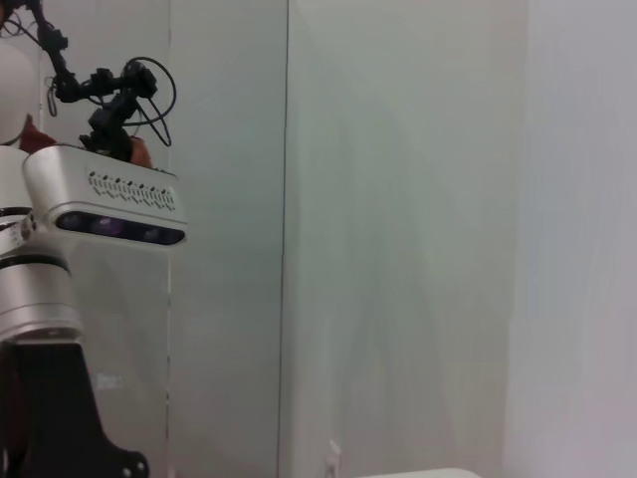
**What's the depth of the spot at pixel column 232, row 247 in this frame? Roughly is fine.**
Approximately 1.6 meters.

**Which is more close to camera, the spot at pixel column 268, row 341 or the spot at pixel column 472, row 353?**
The closer one is the spot at pixel column 472, row 353.

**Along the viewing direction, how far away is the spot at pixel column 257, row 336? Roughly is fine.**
Looks like 1.7 meters.

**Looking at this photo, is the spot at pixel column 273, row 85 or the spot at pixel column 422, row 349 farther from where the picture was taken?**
The spot at pixel column 273, row 85, it's more distant.

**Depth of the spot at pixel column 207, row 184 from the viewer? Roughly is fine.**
It's 1.6 meters away.

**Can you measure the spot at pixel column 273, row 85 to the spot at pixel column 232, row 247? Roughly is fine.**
Somewhere around 0.4 meters.

